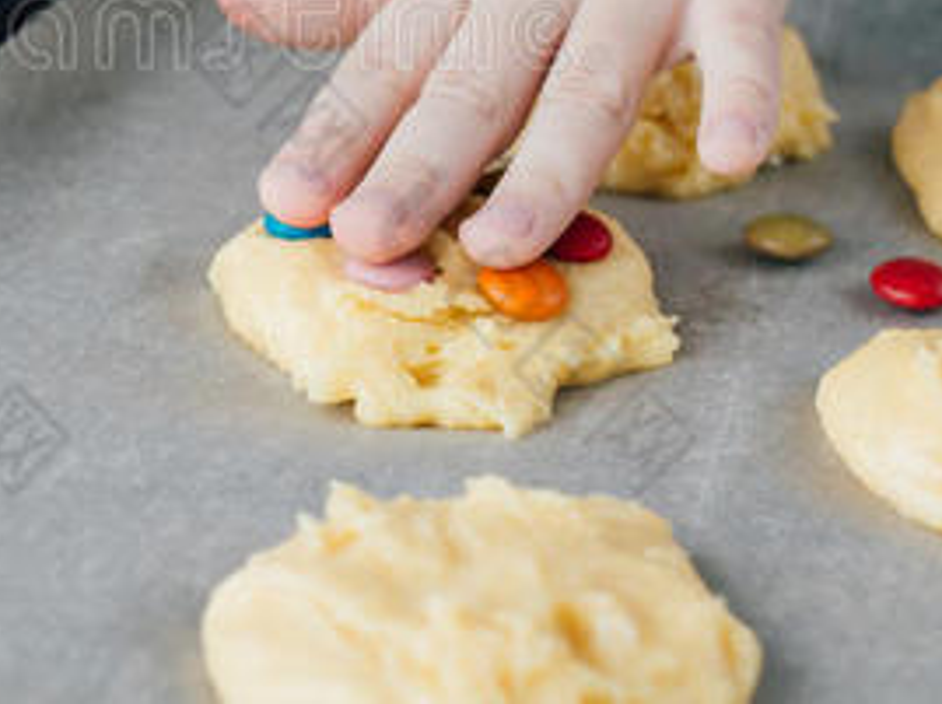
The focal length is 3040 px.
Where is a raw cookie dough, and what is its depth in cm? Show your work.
Position in the image: (435, 330)
Endpoints: (225, 316), (674, 348)
Size in pixels = sqrt((674 - 225)^2 + (348 - 316)^2) = 450 px
True size: about 7.2 cm
Distance = focal length * true size / size in pixels = 3040 * 7.2 / 450 = 48.6 cm
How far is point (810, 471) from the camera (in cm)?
47.2
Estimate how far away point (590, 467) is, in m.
0.472
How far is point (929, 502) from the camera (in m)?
0.460
